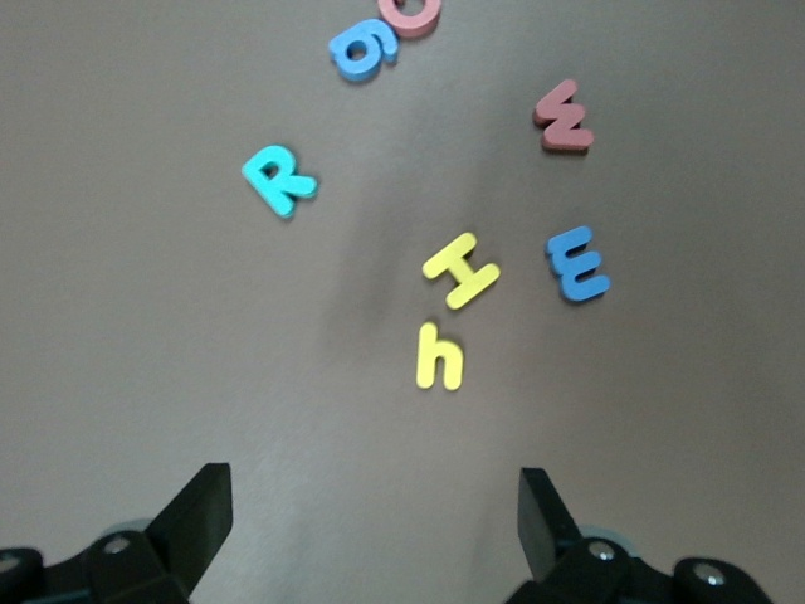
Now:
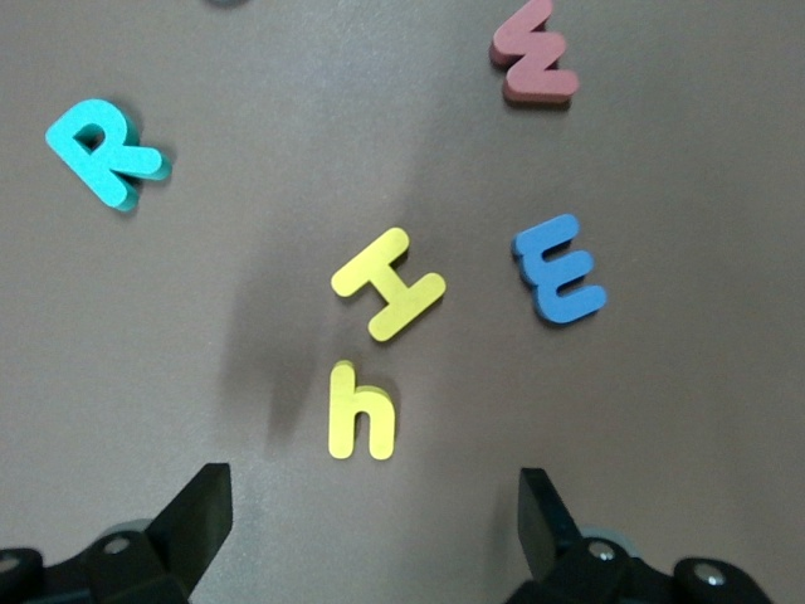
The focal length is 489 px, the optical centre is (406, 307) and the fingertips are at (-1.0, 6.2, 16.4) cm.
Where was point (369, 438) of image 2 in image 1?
[444, 375]
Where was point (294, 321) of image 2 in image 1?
[396, 294]
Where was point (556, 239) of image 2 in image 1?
[576, 243]
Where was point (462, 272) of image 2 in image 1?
[510, 263]
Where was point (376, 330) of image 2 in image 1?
[451, 301]
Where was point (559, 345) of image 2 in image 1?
[575, 316]
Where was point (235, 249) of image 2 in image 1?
[357, 245]
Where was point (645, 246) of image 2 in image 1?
[639, 249]
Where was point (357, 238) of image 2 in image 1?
[441, 239]
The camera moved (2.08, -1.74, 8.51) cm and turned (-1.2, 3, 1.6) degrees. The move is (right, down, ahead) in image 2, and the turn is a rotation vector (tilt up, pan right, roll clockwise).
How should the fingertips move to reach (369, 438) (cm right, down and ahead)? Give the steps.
Same point in image 1: (444, 375)
Lens distortion: small
Corrected for the turn = (444, 375) rotated by (1.2, -3, -1.6) degrees = (420, 364)
Parallax in y = 364 − 438 = -74 px
Pixels from centre = 364 − 307 = 57 px
Depth = (focal length × move down − pixels from centre × move ahead) ÷ parallax = (489 × (-1.74) − 57 × 8.51) ÷ (-74) = (-850.86 − 485.07) ÷ (-74) = -1335.93 ÷ (-74) = 18.1 cm
Right of the camera = (x − centre x) × depth ÷ focal length = (369 − 406) × 18.1 ÷ 489 = -1.4 cm
Down from the camera = (y − centre y) × depth ÷ focal length = (438 − 307) × 18.1 ÷ 489 = 4.8 cm
From the fingertips = (right, down, depth) − fingertips = (-1.4, 4.8, 18.1) − (-1.0, 6.2, 16.4) = (-0.4, -1.4, 1.7) cm
Is that point where the fingertips would close? no
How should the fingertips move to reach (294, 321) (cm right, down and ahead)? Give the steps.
Same point in image 1: (396, 294)
Lens distortion: small
Corrected for the turn = (396, 294) rotated by (1.2, -3, -1.6) degrees = (370, 284)
Parallax in x = 370 − 294 = 76 px
Pixels from centre = 370 − 406 = -36 px
Depth = (focal length × move right − pixels from centre × move ahead) ÷ parallax = (489 × 2.08 − (-36) × 8.51) ÷ 76 = (1017.12 − (-306.36)) ÷ 76 = 1323.48 ÷ 76 = 17.4 cm
Right of the camera = (x − centre x) × depth ÷ focal length = (294 − 406) × 17.4 ÷ 489 = -4.0 cm
Down from the camera = (y − centre y) × depth ÷ focal length = (321 − 307) × 17.4 ÷ 489 = 0.5 cm
From the fingertips = (right, down, depth) − fingertips = (-4.0, 0.5, 17.4) − (-1.0, 6.2, 16.4) = (-3.0, -5.7, 1.0) cm
Is that point where the fingertips would close? no
